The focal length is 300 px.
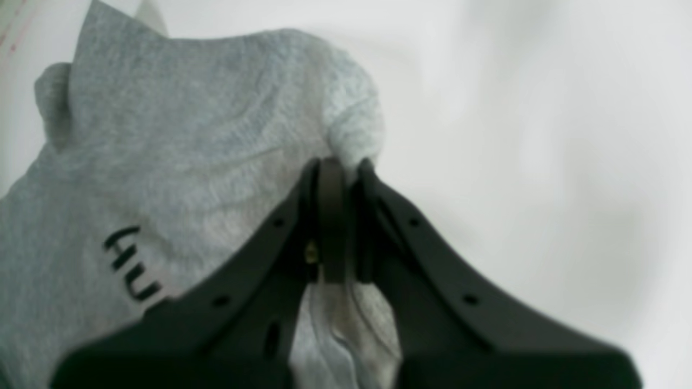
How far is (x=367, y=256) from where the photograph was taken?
0.332 feet

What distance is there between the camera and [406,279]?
0.08m

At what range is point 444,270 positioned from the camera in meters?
0.07

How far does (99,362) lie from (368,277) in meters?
0.08

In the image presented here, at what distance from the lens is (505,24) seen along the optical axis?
14.8 cm

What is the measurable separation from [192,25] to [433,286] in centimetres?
23.2

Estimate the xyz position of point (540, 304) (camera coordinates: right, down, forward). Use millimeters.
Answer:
(89, 51, 135)

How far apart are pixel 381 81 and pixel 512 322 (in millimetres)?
140

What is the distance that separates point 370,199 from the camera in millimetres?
94

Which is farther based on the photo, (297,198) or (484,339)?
(297,198)

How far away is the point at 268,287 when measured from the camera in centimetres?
6.7

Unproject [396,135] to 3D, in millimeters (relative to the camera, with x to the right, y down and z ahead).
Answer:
(27, -32, 160)

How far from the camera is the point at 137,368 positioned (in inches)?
1.46

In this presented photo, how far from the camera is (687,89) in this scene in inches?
5.04

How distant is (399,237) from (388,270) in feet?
0.04

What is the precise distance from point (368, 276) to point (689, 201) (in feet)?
0.47

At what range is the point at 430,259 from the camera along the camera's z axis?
0.07 metres

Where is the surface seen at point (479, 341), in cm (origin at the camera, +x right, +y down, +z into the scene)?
(2.3, 2.5, 5.0)
